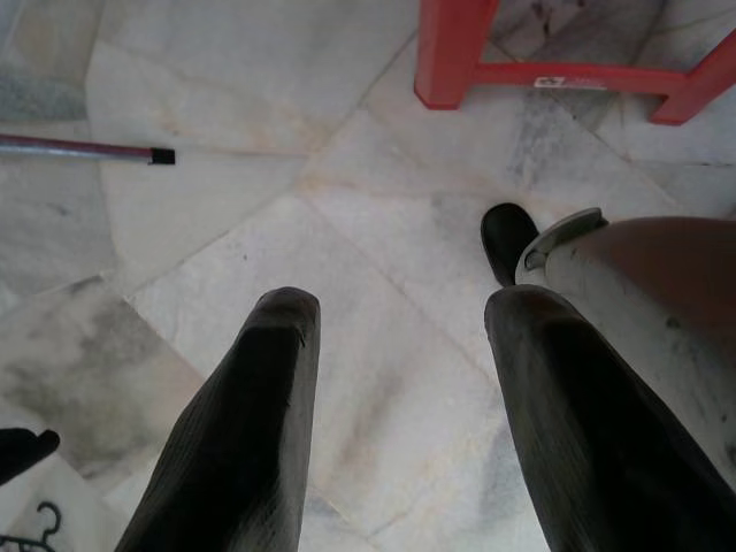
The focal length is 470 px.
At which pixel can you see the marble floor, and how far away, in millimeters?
(345, 230), 642 millimeters

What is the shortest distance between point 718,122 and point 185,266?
2.378ft

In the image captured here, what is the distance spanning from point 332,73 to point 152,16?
272mm

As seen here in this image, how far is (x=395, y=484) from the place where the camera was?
684 millimetres

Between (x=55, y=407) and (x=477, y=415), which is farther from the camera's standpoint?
(x=55, y=407)

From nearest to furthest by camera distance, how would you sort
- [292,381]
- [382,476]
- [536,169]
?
[292,381]
[536,169]
[382,476]

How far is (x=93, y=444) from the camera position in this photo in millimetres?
760

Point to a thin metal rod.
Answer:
[82,147]

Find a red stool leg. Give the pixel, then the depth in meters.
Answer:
(455, 52), 0.422 meters

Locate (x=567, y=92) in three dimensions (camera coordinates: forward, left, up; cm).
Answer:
(58.3, -24.1, 24.1)

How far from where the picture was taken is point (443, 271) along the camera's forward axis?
0.632m

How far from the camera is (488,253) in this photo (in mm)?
607

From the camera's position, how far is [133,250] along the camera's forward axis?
27.22 inches

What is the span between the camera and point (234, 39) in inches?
24.60

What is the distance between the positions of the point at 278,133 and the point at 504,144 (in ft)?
0.989

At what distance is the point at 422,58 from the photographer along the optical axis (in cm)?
47.8

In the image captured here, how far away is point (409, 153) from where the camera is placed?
61.6 centimetres

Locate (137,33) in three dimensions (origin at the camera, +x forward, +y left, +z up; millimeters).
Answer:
(646, 335, 352)

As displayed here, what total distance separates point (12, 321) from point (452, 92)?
30.34 inches
